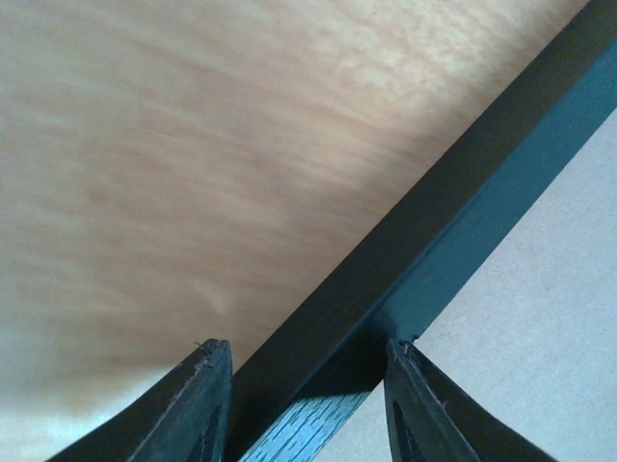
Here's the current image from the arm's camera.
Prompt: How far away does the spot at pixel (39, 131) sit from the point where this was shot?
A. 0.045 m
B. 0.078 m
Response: B.

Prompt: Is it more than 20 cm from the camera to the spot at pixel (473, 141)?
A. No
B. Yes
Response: A.

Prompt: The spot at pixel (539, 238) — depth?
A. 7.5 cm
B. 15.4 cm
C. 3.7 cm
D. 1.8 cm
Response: B.

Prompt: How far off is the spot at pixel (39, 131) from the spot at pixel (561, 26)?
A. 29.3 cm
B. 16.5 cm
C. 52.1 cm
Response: B.

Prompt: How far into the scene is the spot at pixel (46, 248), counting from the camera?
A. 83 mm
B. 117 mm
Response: A.

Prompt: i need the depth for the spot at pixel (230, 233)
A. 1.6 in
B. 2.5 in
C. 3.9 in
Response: C.

